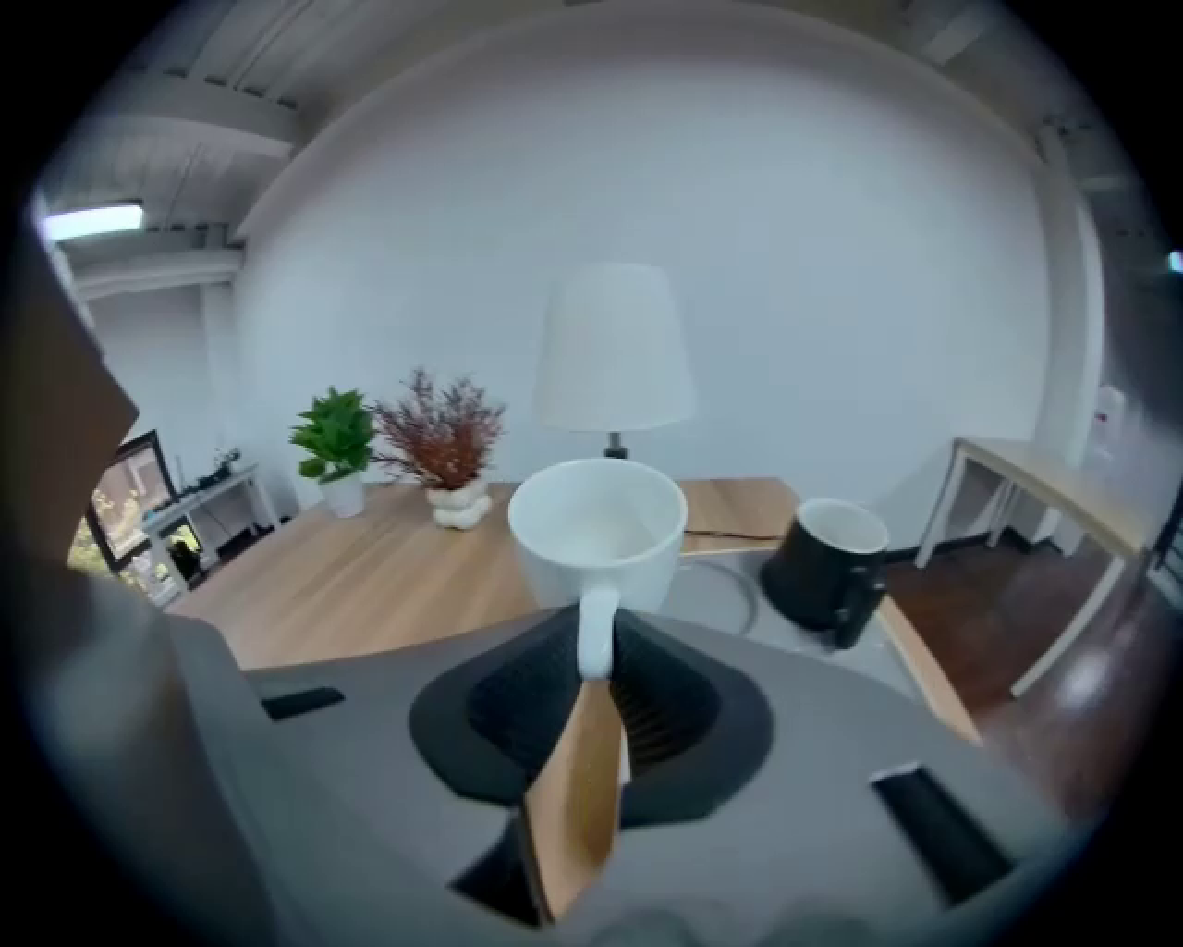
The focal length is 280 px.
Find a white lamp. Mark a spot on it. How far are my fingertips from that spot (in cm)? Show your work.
Where the fingertips would meet: pixel (575, 600), depth ≈ 10.7 cm
White lamp: pixel (614, 370), depth ≈ 26.1 cm
Forward = object depth - fingertip depth = 26.1 - 10.7 = 15.4 cm
Right of the fingertips ≈ 2.8 cm
Down from the fingertips ≈ -14.9 cm
Distance = sqrt(forward^2 + right^2 + down^2) = sqrt(15.4^2 + 2.8^2 + (-14.9)^2) = 21.6 cm
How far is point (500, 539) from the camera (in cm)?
44.6
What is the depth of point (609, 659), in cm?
9.4
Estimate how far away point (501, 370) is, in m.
0.556
